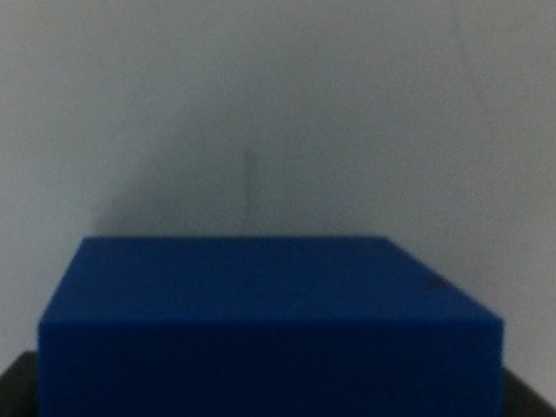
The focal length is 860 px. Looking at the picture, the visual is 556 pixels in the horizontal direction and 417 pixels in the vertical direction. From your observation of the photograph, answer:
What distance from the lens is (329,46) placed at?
0.467 feet

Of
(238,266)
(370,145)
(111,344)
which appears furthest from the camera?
(370,145)

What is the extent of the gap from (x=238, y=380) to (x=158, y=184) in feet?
0.168

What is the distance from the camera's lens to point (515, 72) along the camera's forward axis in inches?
5.82

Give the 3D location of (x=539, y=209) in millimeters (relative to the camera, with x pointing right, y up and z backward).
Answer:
(44, 0, -151)

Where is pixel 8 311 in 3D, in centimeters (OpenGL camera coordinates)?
(-4.5, -1.7, -13.9)

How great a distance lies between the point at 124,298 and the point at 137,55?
49 millimetres

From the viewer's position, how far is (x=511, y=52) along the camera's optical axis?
0.483 ft

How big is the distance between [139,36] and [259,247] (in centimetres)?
3.9

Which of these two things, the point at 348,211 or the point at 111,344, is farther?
the point at 348,211

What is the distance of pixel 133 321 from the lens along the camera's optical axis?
96 mm

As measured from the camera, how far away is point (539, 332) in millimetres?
154

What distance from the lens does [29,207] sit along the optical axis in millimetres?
138

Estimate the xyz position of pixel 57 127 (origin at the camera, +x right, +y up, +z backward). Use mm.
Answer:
(-36, 13, -137)

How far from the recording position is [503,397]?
0.342ft

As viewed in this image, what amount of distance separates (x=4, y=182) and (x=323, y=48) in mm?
57

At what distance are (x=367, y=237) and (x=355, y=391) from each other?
0.163 ft

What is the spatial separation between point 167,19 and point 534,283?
0.077 meters

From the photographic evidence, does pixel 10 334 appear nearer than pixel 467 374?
No

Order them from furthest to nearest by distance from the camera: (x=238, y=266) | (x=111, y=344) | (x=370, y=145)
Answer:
(x=370, y=145) > (x=238, y=266) > (x=111, y=344)

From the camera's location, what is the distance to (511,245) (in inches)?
5.95

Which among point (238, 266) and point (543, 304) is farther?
point (543, 304)

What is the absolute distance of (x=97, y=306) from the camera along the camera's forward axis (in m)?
0.101
